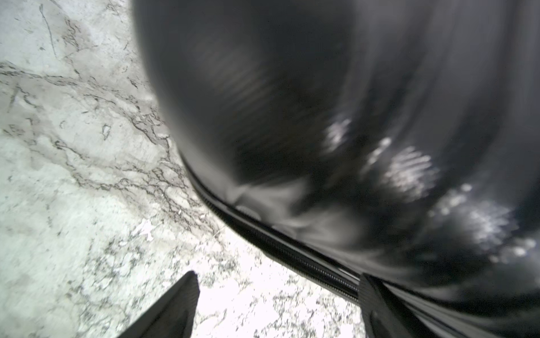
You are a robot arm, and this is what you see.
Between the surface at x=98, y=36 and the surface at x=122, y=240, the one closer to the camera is the surface at x=122, y=240.
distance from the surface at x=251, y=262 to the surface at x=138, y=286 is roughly eleven centimetres
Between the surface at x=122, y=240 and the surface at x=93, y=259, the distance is three centimetres.
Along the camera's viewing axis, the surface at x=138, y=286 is nineteen centimetres out.
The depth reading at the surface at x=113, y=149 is twenty-one centimetres.
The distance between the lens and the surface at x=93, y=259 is eighteen centimetres.
